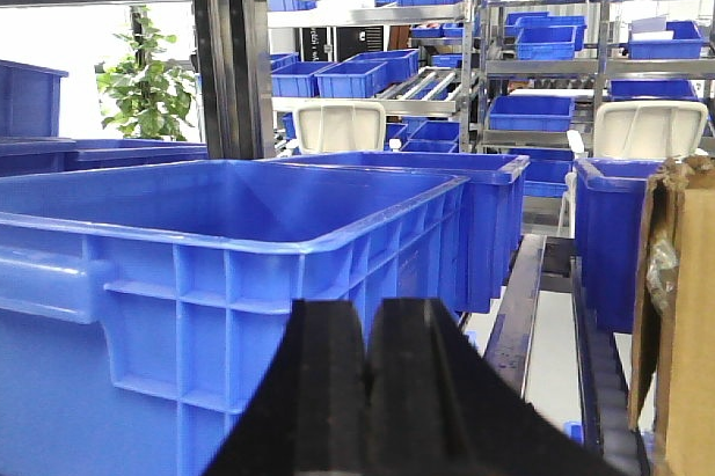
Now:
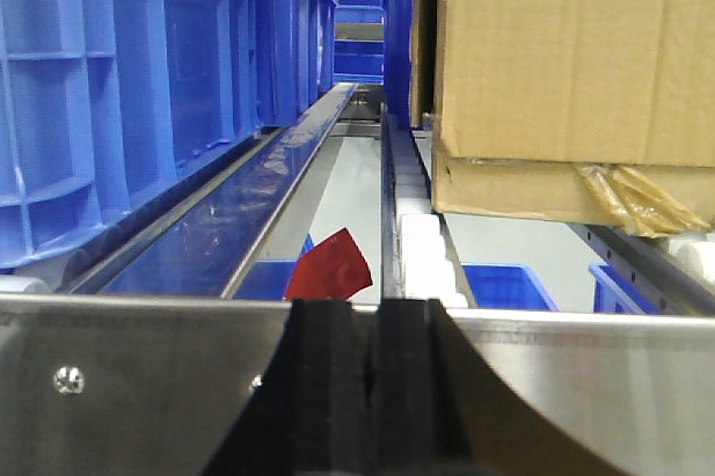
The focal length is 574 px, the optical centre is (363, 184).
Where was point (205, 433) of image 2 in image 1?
out of view
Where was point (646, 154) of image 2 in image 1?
out of view
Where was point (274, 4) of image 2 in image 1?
[474, 204]
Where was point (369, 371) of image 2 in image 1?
on the gripper
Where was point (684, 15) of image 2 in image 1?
out of view
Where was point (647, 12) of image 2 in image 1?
out of view
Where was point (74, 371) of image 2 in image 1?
out of view
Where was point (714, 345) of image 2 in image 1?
out of view
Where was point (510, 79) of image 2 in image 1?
out of view
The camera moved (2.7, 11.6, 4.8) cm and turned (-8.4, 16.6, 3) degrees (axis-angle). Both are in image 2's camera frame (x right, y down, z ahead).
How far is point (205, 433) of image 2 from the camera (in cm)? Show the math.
In image 1: out of view, so can't triangulate
Estimated depth ~ 16.2 cm
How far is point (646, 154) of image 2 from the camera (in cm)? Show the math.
In image 1: out of view, so can't triangulate
Estimated depth ~ 29.7 cm
